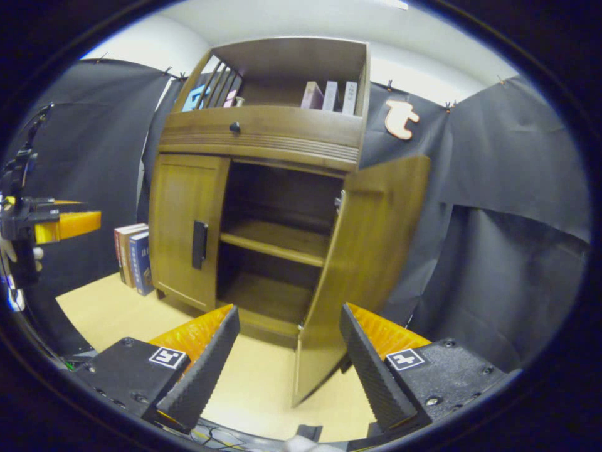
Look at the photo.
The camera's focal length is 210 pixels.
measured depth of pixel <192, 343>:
8 centimetres.
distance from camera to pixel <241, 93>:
69 centimetres.
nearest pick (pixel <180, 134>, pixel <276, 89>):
Pixel <180, 134>.
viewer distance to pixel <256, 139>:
41 centimetres.
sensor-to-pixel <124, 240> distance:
53 centimetres.
